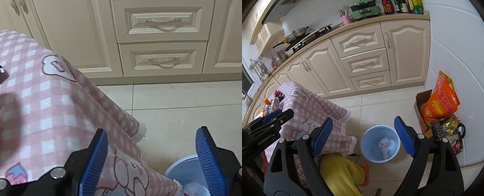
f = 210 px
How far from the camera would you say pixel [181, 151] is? 0.871 m.
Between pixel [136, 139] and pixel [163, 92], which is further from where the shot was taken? Pixel [163, 92].
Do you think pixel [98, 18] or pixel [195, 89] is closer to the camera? Pixel [98, 18].
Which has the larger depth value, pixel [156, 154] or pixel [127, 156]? Pixel [156, 154].
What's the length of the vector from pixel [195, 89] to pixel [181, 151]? 0.363 m.
